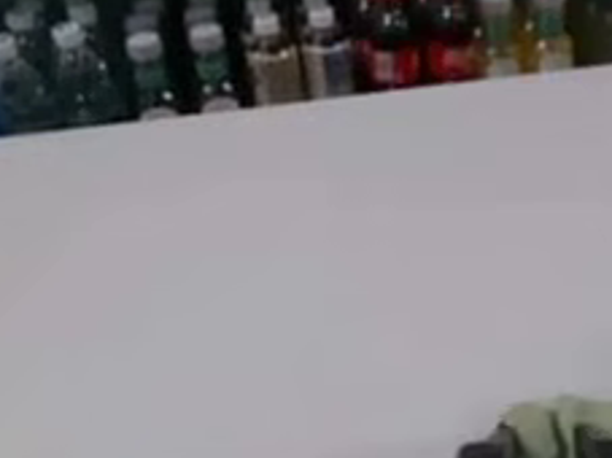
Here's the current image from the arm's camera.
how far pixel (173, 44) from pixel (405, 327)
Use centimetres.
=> 96.6
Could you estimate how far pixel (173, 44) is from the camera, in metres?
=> 1.190
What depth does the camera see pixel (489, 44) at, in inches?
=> 44.6
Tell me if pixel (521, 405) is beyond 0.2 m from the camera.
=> yes
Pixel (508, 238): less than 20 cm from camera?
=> no
